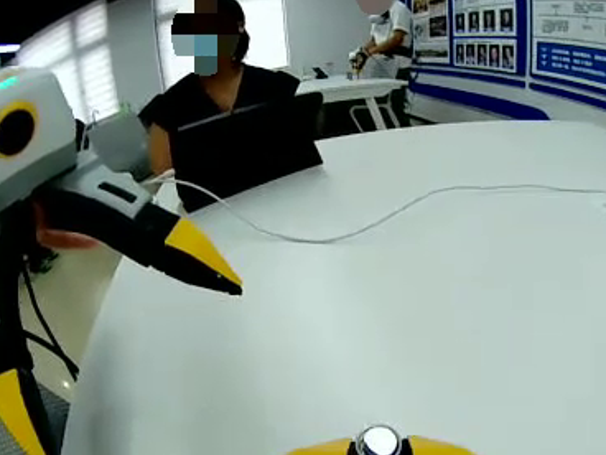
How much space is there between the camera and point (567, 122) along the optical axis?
2.470ft

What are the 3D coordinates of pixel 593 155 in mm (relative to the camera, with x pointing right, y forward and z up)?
(542, 487, 165)

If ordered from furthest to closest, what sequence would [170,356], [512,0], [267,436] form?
[512,0]
[170,356]
[267,436]

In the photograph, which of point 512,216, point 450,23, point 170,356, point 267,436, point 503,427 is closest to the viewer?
point 503,427

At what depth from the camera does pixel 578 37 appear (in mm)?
1548

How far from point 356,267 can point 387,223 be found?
0.272 feet

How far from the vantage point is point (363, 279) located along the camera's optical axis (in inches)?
10.65

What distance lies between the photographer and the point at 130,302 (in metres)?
0.31

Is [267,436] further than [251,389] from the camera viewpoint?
No

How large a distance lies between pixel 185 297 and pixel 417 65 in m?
4.57

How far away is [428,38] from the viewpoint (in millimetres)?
3549

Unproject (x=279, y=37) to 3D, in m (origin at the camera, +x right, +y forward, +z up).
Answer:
(-0.428, 4.018, 2.452)

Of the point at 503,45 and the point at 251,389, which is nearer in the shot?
the point at 251,389

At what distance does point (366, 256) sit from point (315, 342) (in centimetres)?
10.5

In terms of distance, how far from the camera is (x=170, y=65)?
3908 mm

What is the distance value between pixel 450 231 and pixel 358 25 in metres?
4.61

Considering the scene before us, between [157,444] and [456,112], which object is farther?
[456,112]

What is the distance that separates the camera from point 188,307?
281 mm

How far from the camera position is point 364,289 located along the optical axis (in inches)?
10.18

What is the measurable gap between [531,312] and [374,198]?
0.779 ft

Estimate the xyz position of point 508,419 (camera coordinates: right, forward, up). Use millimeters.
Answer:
(102, 135, -98)

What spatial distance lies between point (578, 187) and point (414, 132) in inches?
14.52

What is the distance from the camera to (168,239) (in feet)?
0.55
